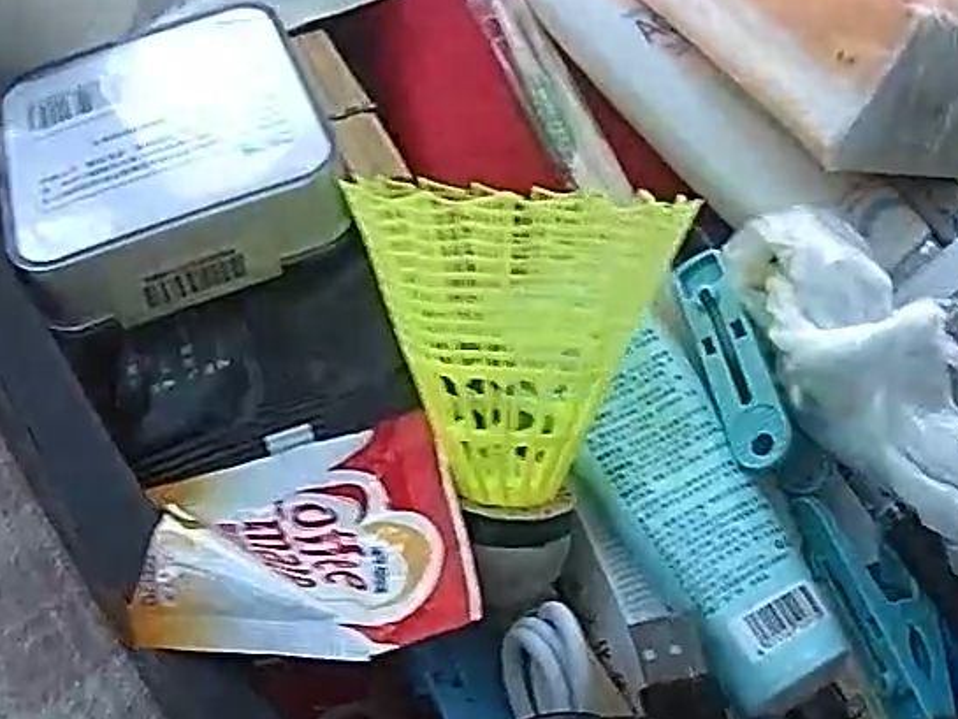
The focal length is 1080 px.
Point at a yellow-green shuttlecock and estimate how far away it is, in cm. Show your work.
Pixel: (517, 299)
Edge pixels: (501, 508), (521, 194)
Span in the image = √((521 - 501)² + (508 - 194)²) = 315 px
True span ≈ 5.5 cm
Distance = focal length × true span / span in the image = 1080 × 5.5 / 315 = 18.9 cm
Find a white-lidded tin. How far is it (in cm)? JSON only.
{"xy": [166, 164], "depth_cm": 19.9}
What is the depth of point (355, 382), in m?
0.209
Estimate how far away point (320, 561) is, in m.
0.179
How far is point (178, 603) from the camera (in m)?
0.163
